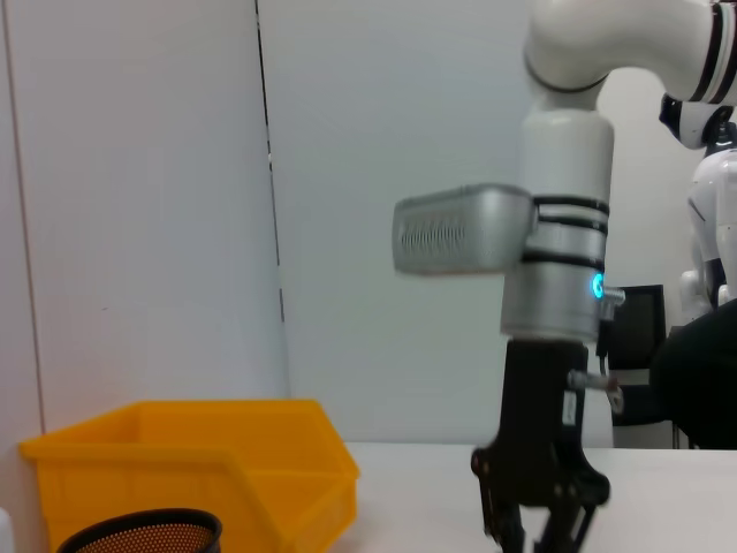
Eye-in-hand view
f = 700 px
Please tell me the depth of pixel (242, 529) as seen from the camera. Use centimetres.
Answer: 45.8 centimetres
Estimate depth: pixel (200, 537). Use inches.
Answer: 15.5 inches
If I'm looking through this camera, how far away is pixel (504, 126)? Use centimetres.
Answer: 81.2 centimetres
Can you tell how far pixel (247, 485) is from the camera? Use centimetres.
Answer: 45.2 centimetres
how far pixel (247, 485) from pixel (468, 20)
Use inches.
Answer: 23.5 inches
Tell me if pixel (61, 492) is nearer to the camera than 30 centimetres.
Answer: no
